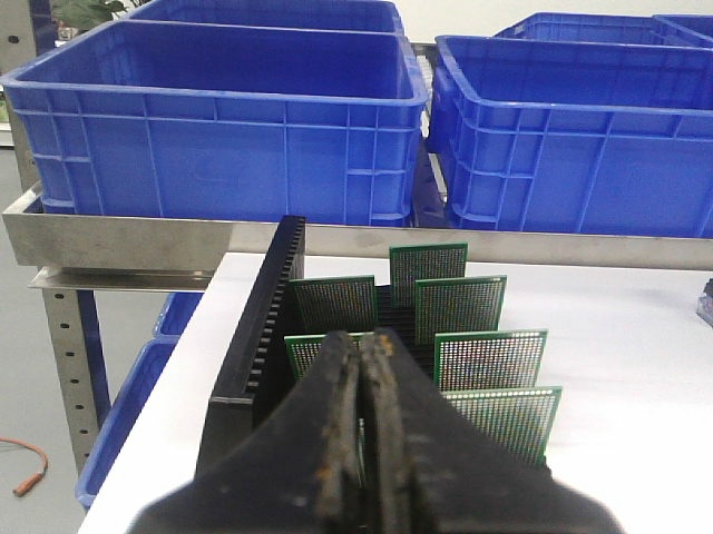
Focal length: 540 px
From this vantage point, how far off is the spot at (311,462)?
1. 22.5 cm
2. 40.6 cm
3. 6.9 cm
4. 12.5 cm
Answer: 3
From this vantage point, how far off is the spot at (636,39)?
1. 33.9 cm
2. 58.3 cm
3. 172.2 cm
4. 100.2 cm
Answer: 3
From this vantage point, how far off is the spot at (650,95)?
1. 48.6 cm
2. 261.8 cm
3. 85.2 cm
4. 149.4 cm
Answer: 3
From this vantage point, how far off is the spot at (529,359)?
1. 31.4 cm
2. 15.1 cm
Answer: 1
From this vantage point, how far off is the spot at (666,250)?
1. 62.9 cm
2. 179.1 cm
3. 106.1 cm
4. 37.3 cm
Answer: 1
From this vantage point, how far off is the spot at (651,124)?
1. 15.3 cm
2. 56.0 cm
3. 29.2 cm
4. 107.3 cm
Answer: 2
